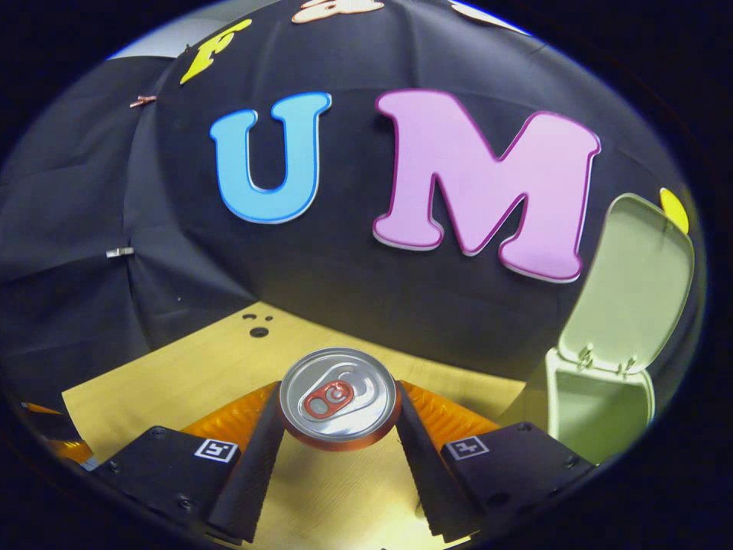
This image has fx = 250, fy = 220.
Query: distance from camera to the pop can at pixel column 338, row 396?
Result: I'd say 0.093 m.
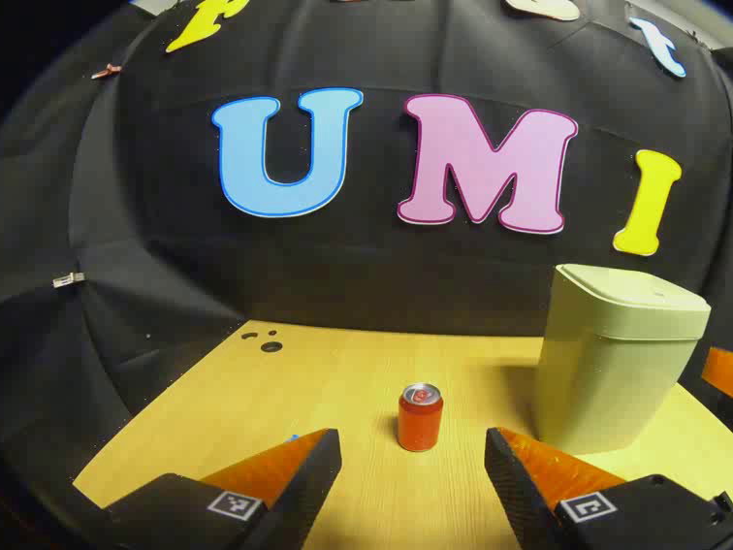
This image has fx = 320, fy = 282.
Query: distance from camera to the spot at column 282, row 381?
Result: I'd say 0.564 m.
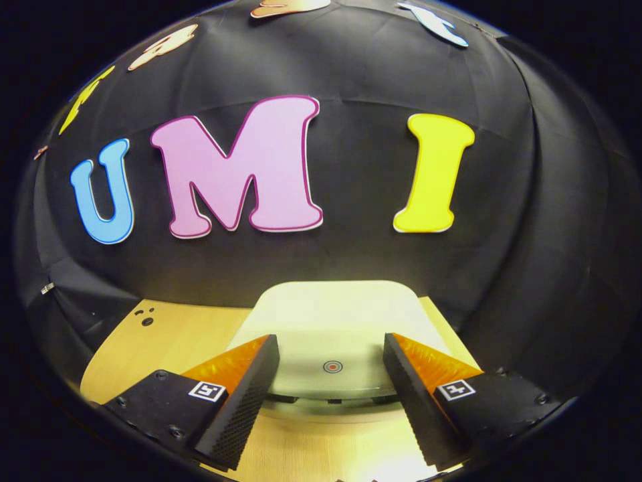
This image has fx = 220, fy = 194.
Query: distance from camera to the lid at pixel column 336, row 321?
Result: I'd say 0.213 m.
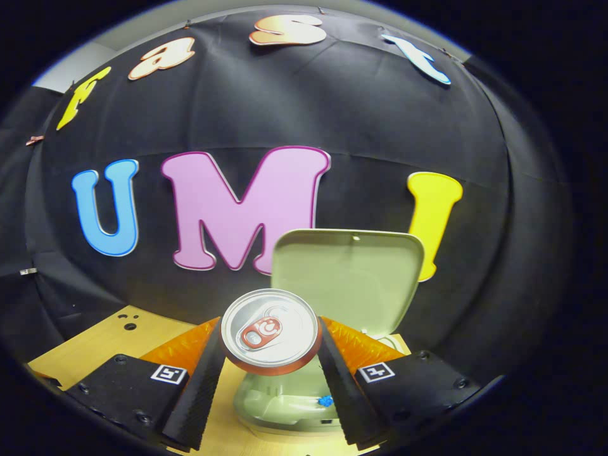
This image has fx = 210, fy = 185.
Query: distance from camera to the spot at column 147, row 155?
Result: I'd say 0.330 m.
